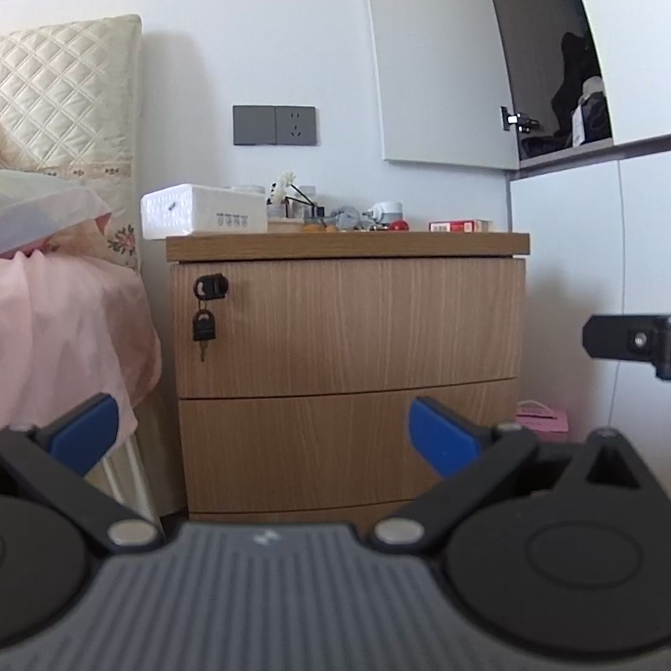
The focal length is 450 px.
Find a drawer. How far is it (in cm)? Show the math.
Pixel: (319, 326)
Opposite edges: (346, 259), (350, 392)
Size in pixels = √((350 − 346)² + (392 − 259)²) = 133 px
True size ≈ 14.2 cm
Depth = focal length × true size / size in pixels = 450 × 14.2 / 133 = 48.0 cm
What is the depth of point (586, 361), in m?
0.722
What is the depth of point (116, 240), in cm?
75.3
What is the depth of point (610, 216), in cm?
64.2
